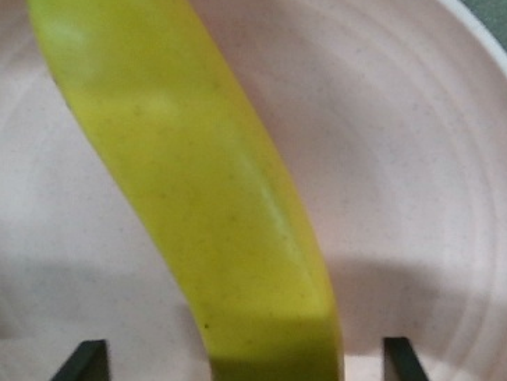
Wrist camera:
What's the planar correction from the current tool axis to the banana, in centimeters? Use a full sentence. -> In the wrist camera view, aligning the jaws with the banana takes a move of 1.5 centimeters left and 7.9 centimeters up.
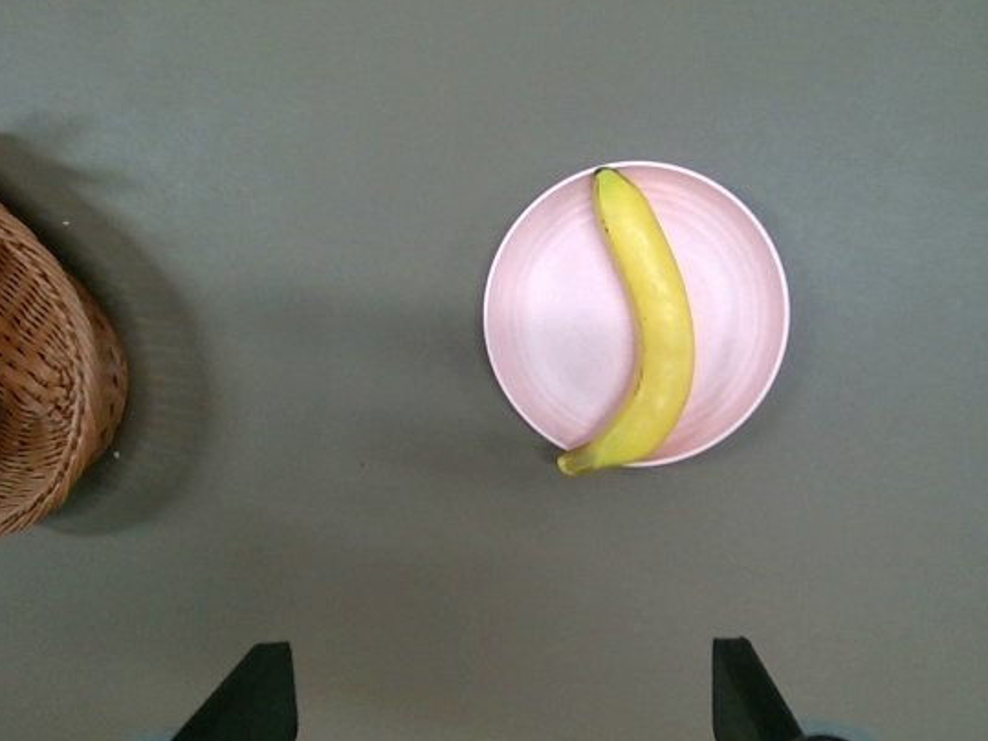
What's the planar correction from the current tool axis to the pink plate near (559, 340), in centimeters? Use a full sentence. -> In the wrist camera view, aligning the jaws with the pink plate takes a move of 2.0 centimeters right and 5.8 centimeters up.
